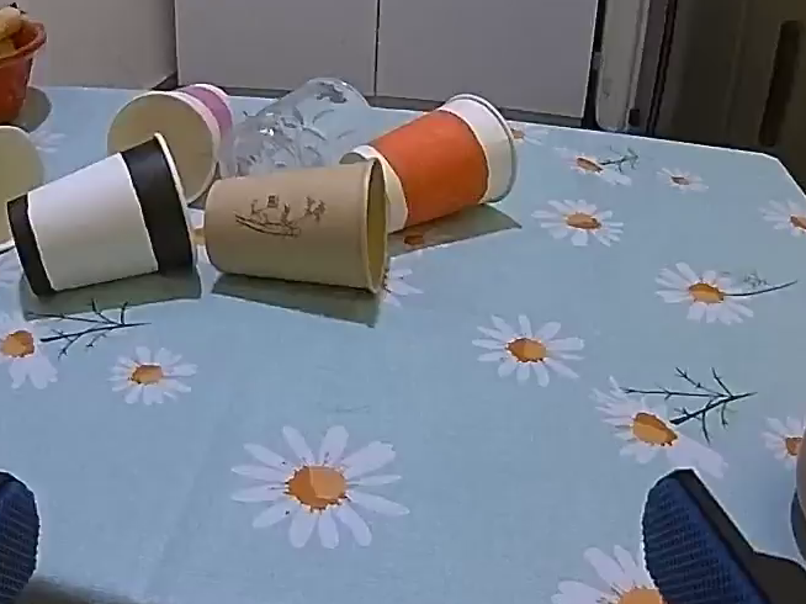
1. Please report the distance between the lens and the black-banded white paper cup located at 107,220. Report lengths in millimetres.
About 376 millimetres from the camera.
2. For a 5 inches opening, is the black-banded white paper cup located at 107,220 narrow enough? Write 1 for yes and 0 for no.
1
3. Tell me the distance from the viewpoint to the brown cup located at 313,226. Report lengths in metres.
That's 0.373 metres.
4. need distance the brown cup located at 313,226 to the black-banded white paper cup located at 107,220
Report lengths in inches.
Estimated: 4.2 inches.
